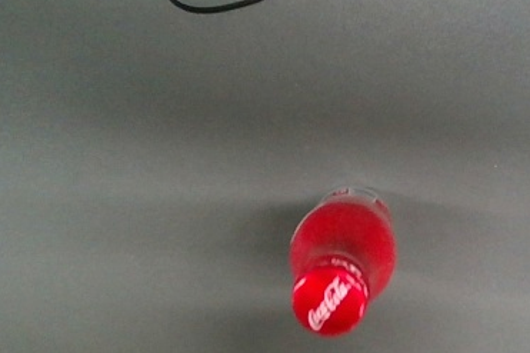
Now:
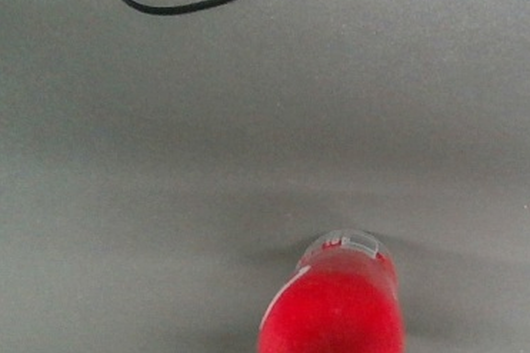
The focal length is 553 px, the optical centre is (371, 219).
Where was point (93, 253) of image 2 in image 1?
[147, 206]
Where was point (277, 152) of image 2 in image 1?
[295, 123]
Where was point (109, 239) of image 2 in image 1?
[160, 195]
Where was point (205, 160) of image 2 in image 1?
[237, 130]
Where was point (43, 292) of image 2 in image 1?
[106, 238]
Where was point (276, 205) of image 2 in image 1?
[294, 166]
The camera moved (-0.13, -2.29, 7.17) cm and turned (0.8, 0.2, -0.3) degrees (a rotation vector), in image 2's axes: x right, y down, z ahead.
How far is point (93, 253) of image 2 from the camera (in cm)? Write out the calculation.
In image 1: (147, 206)
Lens distortion: small
With the camera's turn undone = (147, 206) rotated by (-0.8, -0.2, 0.3) degrees = (145, 213)
Parallax in x = 145 − 93 = 52 px
Pixels from centre = 145 − 371 = -226 px
Depth = (focal length × move right − pixels from centre × move ahead) ÷ parallax = (553 × (-0.13) − (-226) × 7.17) ÷ 52 = (-71.89 − (-1620.42)) ÷ 52 = 1548.53 ÷ 52 = 29.8 cm
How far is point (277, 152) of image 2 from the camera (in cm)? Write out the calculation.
In image 1: (295, 123)
Lens distortion: small
With the camera's turn undone = (295, 123) rotated by (-0.8, -0.2, 0.3) degrees = (294, 130)
Parallax in y = 130 − 152 = -22 px
Pixels from centre = 130 − 219 = -89 px
Depth = (focal length × move down − pixels from centre × move ahead) ÷ parallax = (553 × (-2.29) − (-89) × 7.17) ÷ (-22) = (-1266.37 − (-638.13)) ÷ (-22) = -628.24 ÷ (-22) = 28.6 cm
